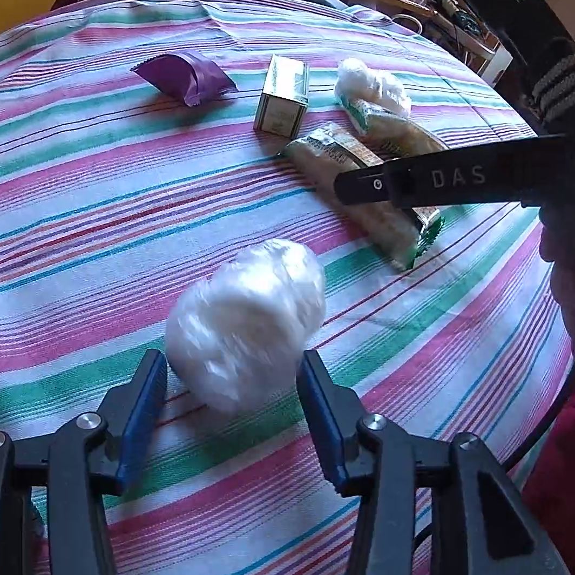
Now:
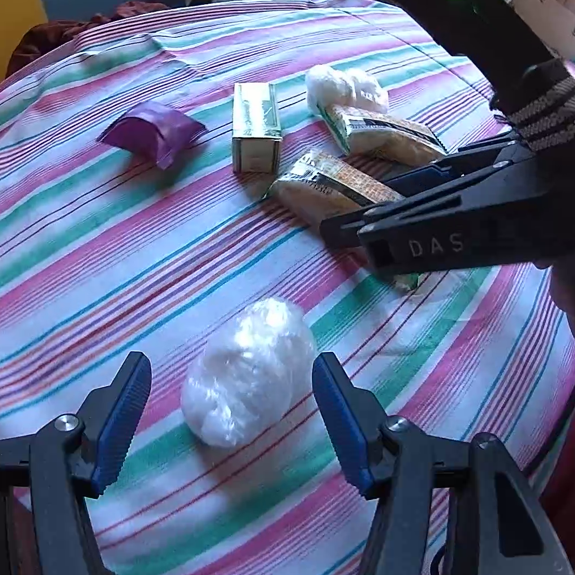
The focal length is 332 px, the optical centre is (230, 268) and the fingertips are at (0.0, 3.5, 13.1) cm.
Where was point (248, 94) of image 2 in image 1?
[283, 65]
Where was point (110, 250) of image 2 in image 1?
[117, 165]
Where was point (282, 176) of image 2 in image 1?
[300, 138]
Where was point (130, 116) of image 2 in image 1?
[170, 54]
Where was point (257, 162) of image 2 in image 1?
[279, 124]
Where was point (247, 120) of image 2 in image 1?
[278, 85]
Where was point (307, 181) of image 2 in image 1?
[323, 147]
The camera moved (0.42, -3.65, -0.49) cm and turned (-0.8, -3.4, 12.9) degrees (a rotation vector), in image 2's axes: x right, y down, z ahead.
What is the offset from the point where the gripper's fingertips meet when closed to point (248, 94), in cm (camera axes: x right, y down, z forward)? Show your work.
In image 1: (283, 65)
Lens distortion: too large to triangulate
Estimated depth ≈ 21.3 cm
Right of the camera ≈ 1.2 cm
Down from the camera ≈ -12.5 cm
From the fingertips = (right, down, depth) - fingertips = (1.2, -12.5, 21.3) - (0.0, 3.5, 13.1) = (1.2, -16.0, 8.2) cm
Would closing now pinch that exact spot? no
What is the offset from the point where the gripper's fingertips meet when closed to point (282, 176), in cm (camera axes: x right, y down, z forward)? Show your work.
In image 1: (300, 138)
Lens distortion: too large to triangulate
Estimated depth ≈ 19.1 cm
Right of the camera ≈ 3.1 cm
Down from the camera ≈ -5.5 cm
From the fingertips = (right, down, depth) - fingertips = (3.1, -5.5, 19.1) - (0.0, 3.5, 13.1) = (3.1, -9.0, 6.0) cm
Would closing now pinch that exact spot? no
